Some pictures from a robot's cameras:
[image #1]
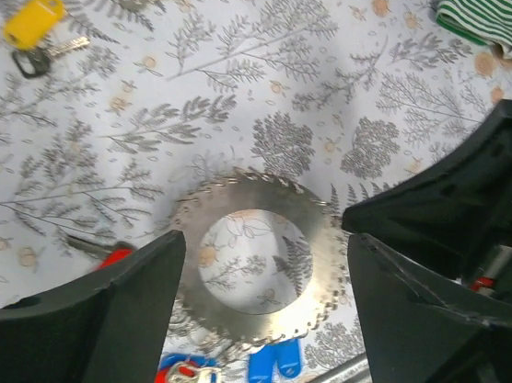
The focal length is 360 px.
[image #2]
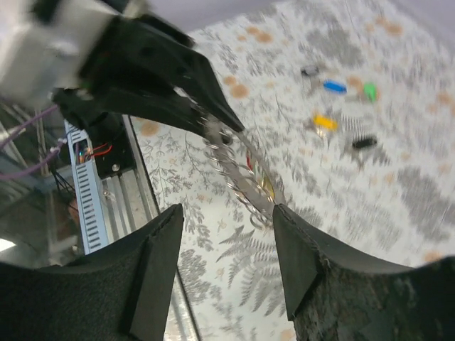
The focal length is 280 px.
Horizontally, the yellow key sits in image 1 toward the left.
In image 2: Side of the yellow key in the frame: right.
